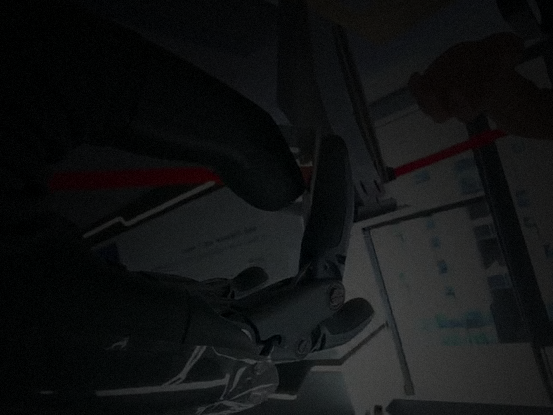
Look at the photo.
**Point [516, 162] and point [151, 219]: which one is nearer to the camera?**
point [516, 162]

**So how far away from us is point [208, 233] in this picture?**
4.26 m

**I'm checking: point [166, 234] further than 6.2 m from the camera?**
no

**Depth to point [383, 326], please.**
3.95 m

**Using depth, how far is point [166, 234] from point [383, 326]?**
2.85 m

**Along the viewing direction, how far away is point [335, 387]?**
3.27 m

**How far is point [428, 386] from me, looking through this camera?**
3.89 m

